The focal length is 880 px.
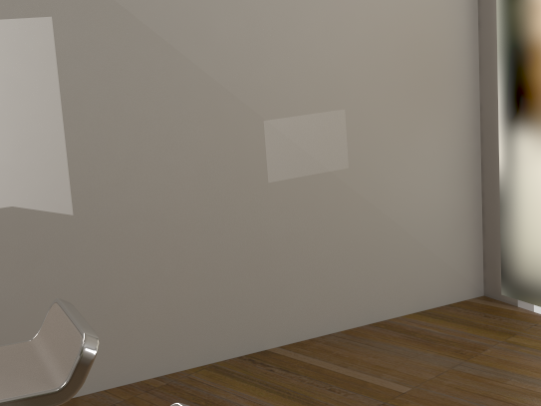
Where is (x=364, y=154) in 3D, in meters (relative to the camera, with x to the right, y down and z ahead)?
(0.47, -0.25, 4.49)

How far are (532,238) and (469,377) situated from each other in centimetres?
103

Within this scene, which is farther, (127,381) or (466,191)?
(466,191)

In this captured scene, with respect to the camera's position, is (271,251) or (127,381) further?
(271,251)

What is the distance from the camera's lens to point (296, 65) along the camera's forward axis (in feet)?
13.8

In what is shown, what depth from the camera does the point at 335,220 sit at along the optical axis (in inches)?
175

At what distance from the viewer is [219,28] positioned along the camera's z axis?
3985 mm

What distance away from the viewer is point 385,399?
147 inches

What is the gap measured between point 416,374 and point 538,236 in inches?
43.7

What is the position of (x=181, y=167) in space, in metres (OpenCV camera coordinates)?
(-0.40, -0.16, 3.99)

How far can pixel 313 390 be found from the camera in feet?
12.6

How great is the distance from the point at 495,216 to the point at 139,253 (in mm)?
2026

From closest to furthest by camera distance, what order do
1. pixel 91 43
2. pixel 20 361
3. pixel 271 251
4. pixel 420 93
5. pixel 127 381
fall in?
pixel 20 361 < pixel 91 43 < pixel 127 381 < pixel 271 251 < pixel 420 93

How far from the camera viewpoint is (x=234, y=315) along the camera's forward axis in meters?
4.24

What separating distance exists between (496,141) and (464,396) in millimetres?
1591

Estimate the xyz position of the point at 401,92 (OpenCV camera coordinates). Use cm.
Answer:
(67, -57, 455)

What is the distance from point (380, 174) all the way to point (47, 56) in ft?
5.97

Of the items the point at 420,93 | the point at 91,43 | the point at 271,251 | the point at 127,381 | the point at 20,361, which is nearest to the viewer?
the point at 20,361

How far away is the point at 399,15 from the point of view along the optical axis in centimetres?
448

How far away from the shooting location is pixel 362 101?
14.6 ft

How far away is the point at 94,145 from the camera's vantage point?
377 cm

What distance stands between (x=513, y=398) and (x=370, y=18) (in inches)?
75.4
